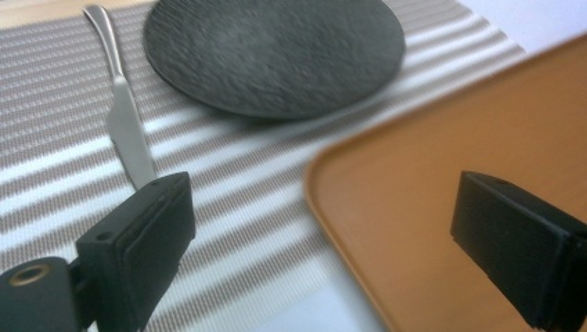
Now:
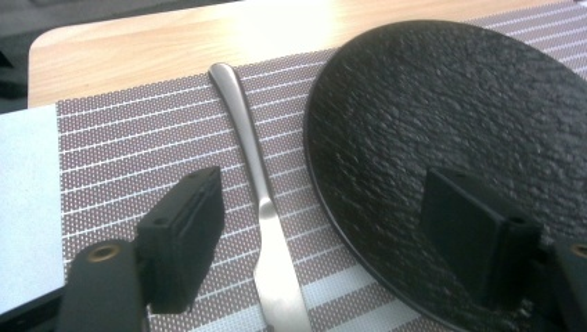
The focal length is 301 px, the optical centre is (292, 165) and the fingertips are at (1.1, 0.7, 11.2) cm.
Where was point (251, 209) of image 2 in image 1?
[108, 86]
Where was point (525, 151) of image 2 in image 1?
[322, 34]
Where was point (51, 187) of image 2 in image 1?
out of view
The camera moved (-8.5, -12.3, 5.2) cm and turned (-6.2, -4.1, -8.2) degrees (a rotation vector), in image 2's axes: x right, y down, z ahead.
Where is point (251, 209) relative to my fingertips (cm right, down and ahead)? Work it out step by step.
Same point in image 1: (108, 86)
Lens distortion: small
Corrected for the turn = (108, 86) rotated by (6.2, 4.1, 8.2) degrees = (145, 30)
Shift in y = 30 - 209 = -179 px
Pixels from centre = 30 - 165 = -135 px
Depth = (focal length × move down - pixels from centre × move ahead) / shift = (301 × (-12.3) - (-135) × 5.2) / (-179) = (-3702.3 - (-702)) / (-179) = -3000.3 / (-179) = 16.8 cm
Right of the camera = (x - centre x) × depth / focal length = (251 - 292) × 16.8 / 301 = -2.3 cm
Down from the camera = (y - centre y) × depth / focal length = (209 - 165) × 16.8 / 301 = 2.5 cm
From the fingertips = (right, down, depth) - fingertips = (-2.3, 2.5, 16.8) - (1.1, 0.7, 11.2) = (-3.4, 1.8, 5.6) cm
Between the fingers? no
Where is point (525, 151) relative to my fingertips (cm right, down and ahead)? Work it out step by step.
Same point in image 1: (322, 34)
Lens distortion: small
Corrected for the turn = (322, 34) rotated by (6.2, 4.1, 8.2) degrees = (368, -1)
Shift in x = 368 - 525 = -157 px
Pixels from centre = 368 - 292 = 76 px
Depth = (focal length × move right - pixels from centre × move ahead) / shift = (301 × (-8.5) - 76 × 5.2) / (-157) = (-2558.5 - 395.2) / (-157) = -2953.7 / (-157) = 18.8 cm
Right of the camera ≈ 14.7 cm
Down from the camera ≈ -0.9 cm
From the fingertips = (right, down, depth) - fingertips = (14.7, -0.9, 18.8) - (1.1, 0.7, 11.2) = (13.6, -1.6, 7.6) cm
Between the fingers? no
